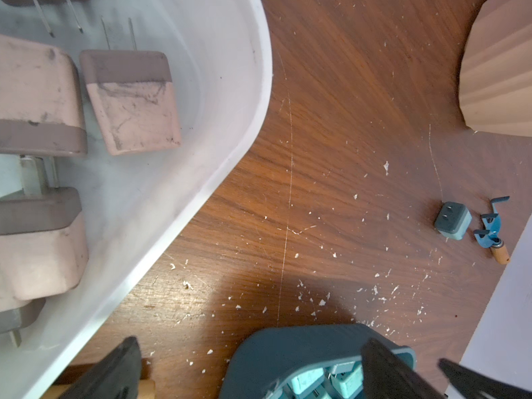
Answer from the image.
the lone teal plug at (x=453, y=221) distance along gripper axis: 21.8 cm
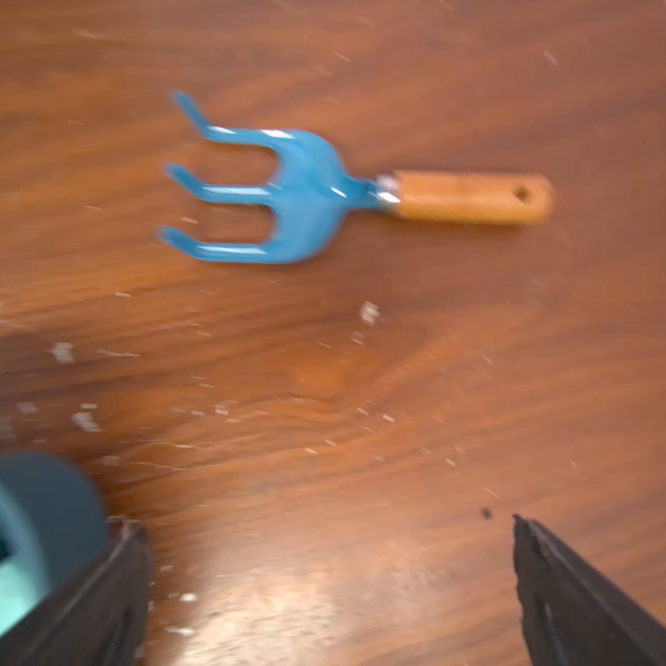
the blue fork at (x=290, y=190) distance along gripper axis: 16.0 cm
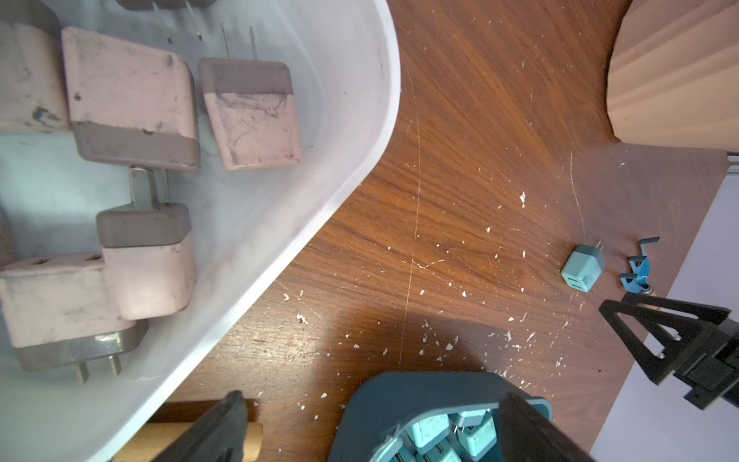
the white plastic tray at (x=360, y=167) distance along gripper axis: 6.0 cm
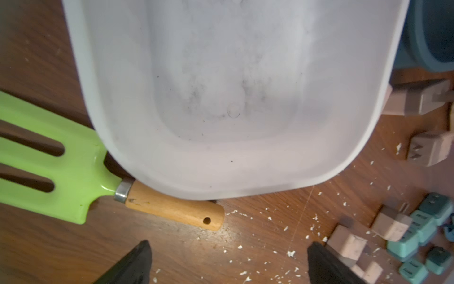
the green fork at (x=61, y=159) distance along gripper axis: 3.0 cm
